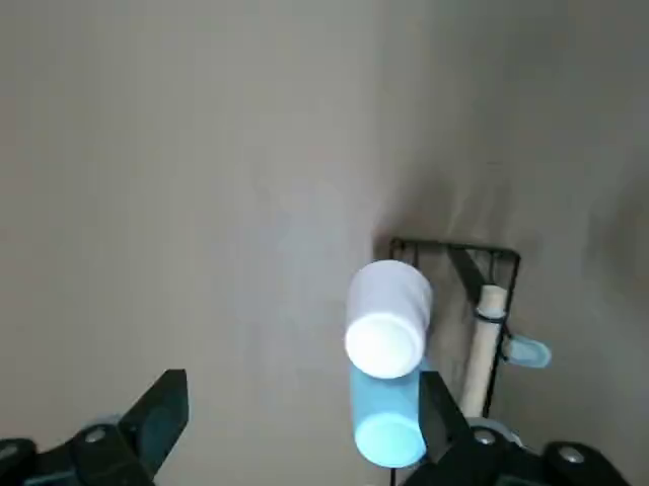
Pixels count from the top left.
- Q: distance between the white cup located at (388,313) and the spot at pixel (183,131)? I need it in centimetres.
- 31.0 cm
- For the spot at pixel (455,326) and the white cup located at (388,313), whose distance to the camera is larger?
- the spot at pixel (455,326)
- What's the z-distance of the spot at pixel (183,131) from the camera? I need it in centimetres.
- 43.2 cm
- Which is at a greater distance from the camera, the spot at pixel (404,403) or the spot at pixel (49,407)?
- the spot at pixel (49,407)
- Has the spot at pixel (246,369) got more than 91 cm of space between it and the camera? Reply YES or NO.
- NO
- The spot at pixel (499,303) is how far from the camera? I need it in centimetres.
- 24.3 cm
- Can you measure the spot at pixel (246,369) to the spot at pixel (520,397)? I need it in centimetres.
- 32.4 cm
